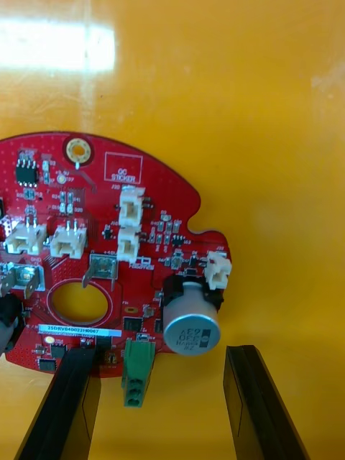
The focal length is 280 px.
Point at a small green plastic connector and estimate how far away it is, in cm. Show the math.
Pixel: (138, 361)
Opposite edges: (134, 406), (140, 341)
Size in the image = √((140 − 134)² + (406 − 341)²) = 65 px
Physical size ≈ 2.1 cm
Depth = focal length × physical size / size in the image = 280 × 2.1 / 65 = 9.0 cm
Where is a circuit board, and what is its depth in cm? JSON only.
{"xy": [72, 200], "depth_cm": 7.6}
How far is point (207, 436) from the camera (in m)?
0.122
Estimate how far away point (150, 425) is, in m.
0.118
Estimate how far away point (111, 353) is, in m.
0.102
